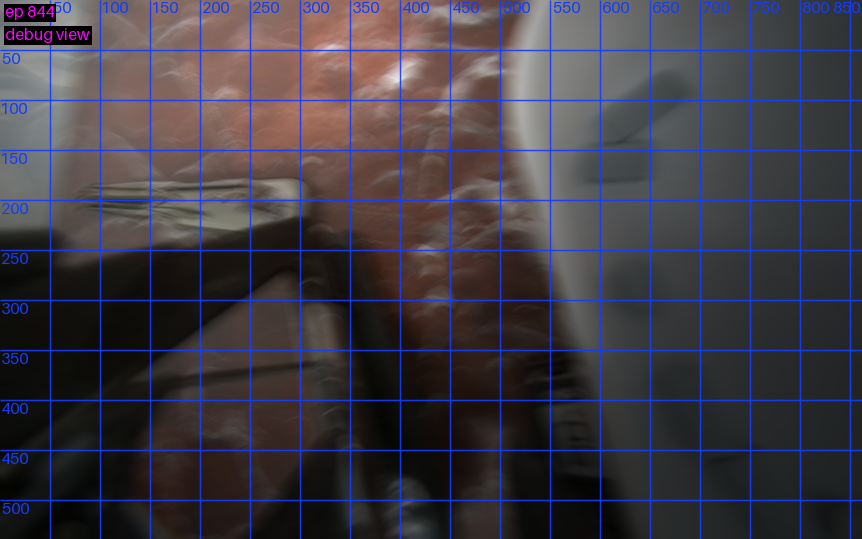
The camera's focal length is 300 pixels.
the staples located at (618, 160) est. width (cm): 1.5
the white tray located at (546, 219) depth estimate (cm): 7.6
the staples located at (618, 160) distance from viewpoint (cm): 12.1
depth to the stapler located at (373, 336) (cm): 14.5
